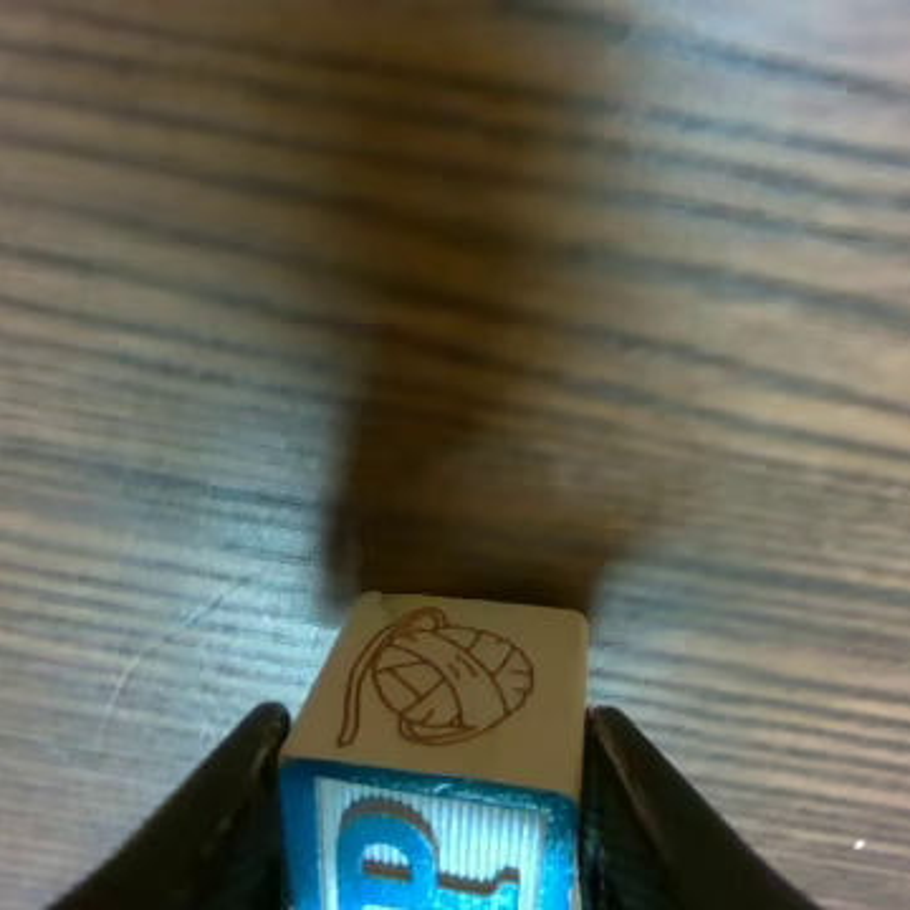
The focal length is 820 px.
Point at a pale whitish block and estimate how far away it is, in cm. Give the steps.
Position in the image: (433, 746)
Opposite edges: (284, 752), (580, 752)
Span in the image = 580 - 284 = 296 px
Actual span ≈ 2.9 cm
Distance from the camera = focal length · actual span / span in the image = 820 · 2.9 / 296 = 8.0 cm
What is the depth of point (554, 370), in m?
0.09
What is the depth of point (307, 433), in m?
0.10
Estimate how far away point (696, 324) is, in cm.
9.0
